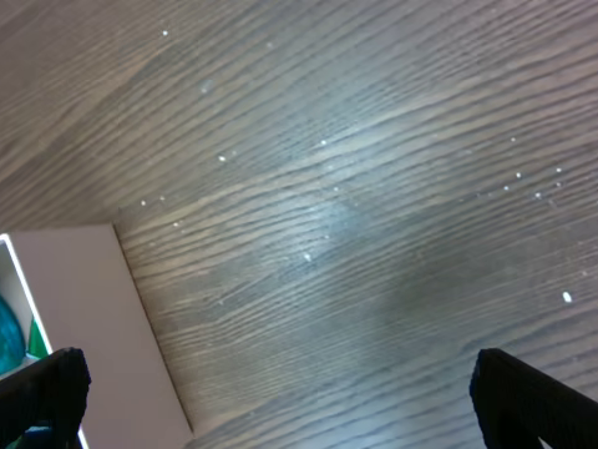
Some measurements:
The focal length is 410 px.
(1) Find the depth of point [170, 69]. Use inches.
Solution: The distance from the camera to point [170, 69] is 12.3 inches.
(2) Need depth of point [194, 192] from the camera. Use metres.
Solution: Point [194, 192] has a depth from the camera of 0.314 metres.
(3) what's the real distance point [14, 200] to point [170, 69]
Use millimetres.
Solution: Taking depth into account, point [14, 200] and point [170, 69] are 187 millimetres apart.
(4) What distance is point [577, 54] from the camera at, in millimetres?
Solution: From the lens, point [577, 54] is about 263 millimetres away.
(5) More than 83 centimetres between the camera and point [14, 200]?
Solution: No
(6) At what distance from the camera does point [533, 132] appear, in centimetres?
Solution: Seen from the camera, point [533, 132] lies at a depth of 26.9 centimetres.
